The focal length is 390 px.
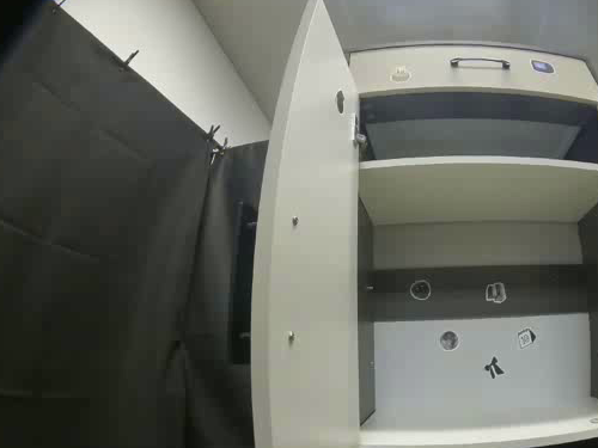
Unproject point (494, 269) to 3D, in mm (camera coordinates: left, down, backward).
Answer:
(-386, 92, -680)

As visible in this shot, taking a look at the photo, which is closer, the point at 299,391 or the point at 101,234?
the point at 299,391

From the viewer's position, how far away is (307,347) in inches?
11.69

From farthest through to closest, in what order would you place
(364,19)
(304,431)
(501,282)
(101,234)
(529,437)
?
(364,19) → (101,234) → (501,282) → (529,437) → (304,431)

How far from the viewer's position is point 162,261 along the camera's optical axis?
4.356 feet

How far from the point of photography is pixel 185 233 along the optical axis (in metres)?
1.469

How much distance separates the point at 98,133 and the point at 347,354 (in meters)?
1.280

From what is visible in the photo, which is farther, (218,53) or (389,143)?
(218,53)

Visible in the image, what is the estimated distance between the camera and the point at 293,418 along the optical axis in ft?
0.792

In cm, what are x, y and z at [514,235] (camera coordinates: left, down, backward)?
(-43.9, 1.1, -69.5)

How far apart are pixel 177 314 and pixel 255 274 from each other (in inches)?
45.69

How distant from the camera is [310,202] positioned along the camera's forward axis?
13.76 inches

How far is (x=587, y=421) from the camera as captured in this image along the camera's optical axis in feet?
1.140

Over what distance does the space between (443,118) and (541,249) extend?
36.3cm

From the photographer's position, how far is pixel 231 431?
1.061 m

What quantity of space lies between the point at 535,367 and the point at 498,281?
21.1 centimetres

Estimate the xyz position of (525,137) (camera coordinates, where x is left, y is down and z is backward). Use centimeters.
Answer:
(-45.0, -23.2, -68.1)

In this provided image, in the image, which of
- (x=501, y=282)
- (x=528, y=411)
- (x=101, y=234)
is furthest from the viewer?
(x=101, y=234)

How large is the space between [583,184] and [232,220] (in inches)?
46.77

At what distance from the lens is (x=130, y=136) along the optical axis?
1.363 m

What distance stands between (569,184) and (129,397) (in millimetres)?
1306

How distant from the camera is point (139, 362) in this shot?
1.089 metres

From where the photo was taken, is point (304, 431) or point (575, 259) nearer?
point (304, 431)
